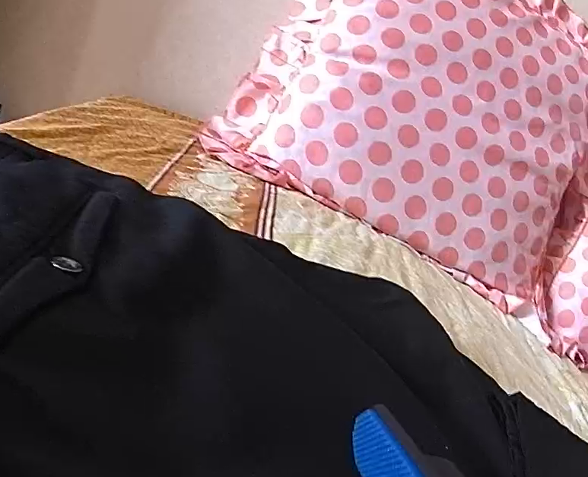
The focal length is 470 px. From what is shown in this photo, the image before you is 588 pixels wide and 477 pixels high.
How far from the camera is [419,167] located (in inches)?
21.03

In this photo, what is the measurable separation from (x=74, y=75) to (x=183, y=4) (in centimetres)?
20.6

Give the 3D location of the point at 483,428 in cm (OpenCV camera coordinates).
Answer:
(13.0, 11.6, 26.9)

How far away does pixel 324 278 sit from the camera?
30.6 cm

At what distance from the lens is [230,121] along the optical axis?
58.5 cm

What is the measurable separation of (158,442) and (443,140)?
1.608 ft

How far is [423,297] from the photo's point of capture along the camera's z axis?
44.8 cm

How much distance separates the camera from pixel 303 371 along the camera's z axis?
21.4 centimetres

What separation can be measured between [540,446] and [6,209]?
1.245 ft

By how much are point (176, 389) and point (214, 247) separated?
0.10 meters

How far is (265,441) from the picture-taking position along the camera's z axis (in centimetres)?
16.8

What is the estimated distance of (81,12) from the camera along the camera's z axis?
0.60 meters

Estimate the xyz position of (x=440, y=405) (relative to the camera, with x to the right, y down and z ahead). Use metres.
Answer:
(0.095, 0.098, 0.266)

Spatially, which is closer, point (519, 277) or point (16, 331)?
point (16, 331)

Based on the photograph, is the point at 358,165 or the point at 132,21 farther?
the point at 132,21

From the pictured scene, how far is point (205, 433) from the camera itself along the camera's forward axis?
0.16 m

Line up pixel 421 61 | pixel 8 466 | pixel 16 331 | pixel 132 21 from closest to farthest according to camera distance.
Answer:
pixel 8 466 < pixel 16 331 < pixel 421 61 < pixel 132 21

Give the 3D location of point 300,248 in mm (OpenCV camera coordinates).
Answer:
(6, 9, 400)

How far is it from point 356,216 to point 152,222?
36.1cm

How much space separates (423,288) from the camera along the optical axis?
1.541 ft

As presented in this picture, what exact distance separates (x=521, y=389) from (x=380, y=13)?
43.5cm

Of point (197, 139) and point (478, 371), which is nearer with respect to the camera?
point (478, 371)

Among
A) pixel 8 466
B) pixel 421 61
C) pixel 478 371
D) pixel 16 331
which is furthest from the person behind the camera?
pixel 421 61
